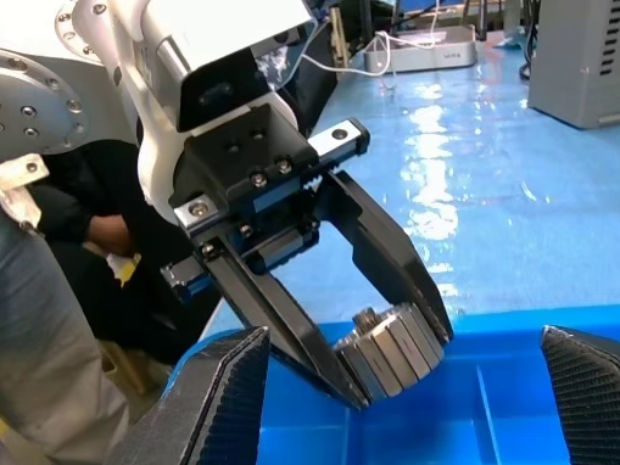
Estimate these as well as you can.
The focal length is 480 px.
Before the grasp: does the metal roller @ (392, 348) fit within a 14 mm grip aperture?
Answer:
No
